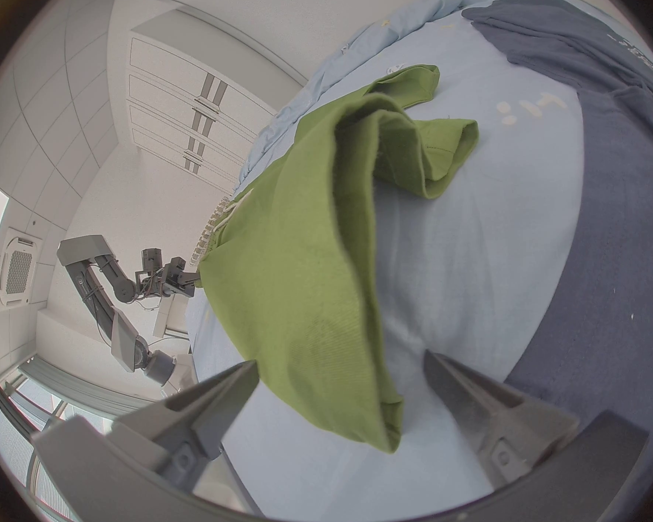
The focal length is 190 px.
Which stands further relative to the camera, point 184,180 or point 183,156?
point 184,180

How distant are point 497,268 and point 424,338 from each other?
0.04 m

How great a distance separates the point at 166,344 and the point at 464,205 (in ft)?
12.50

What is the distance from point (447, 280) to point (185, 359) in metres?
0.61

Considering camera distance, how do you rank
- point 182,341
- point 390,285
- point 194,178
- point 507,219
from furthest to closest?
point 182,341
point 194,178
point 390,285
point 507,219

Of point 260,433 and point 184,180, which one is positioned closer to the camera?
point 260,433

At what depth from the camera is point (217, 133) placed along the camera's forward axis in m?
1.43

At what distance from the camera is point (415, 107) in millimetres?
145

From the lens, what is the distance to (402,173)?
0.10 meters

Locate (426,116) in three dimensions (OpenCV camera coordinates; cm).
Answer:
(8.4, -12.5, 12.8)

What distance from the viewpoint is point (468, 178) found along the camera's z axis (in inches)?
3.36

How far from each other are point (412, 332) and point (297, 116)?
83.0 cm

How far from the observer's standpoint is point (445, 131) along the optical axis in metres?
0.09

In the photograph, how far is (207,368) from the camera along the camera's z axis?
0.952 ft

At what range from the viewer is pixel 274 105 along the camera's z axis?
3.793 feet

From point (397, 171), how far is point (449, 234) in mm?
45

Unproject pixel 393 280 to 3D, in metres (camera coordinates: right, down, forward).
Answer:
(0.036, 0.010, 0.099)

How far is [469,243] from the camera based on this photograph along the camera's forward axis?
7.6cm

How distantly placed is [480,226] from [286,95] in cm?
177.5

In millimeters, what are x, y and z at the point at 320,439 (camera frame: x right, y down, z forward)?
(-5, 107, 88)

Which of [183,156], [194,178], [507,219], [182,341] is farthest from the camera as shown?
[182,341]

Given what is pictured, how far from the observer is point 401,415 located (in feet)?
0.21
